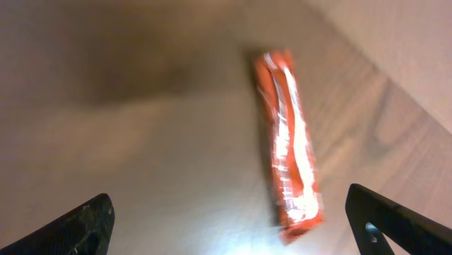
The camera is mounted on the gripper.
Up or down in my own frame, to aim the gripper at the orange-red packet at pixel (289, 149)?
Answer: down
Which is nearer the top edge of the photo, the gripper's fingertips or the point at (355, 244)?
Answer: the gripper's fingertips
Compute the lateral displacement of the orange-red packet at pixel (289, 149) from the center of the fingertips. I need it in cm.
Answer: right by 6.2
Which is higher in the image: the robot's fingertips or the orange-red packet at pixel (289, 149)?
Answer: the orange-red packet at pixel (289, 149)
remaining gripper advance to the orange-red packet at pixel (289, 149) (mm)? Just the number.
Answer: 117
